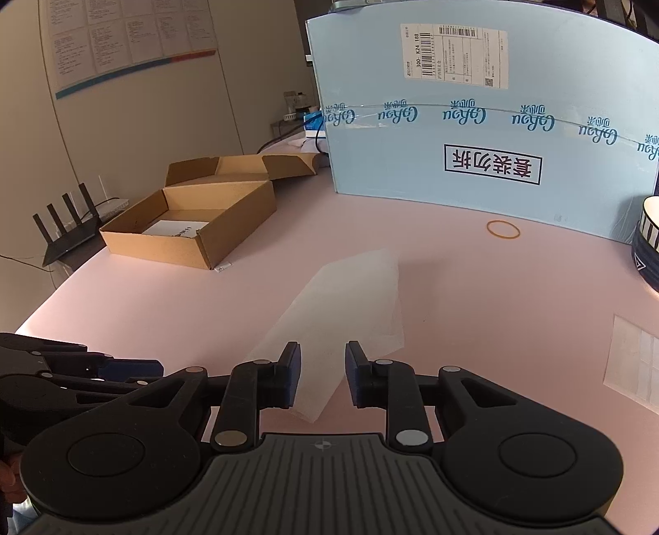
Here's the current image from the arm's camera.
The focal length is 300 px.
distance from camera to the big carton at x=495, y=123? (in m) 0.300m
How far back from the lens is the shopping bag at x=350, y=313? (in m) 0.236m
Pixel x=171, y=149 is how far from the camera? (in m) 1.545m
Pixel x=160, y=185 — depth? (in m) 1.533m
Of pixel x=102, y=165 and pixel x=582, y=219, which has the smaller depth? pixel x=582, y=219
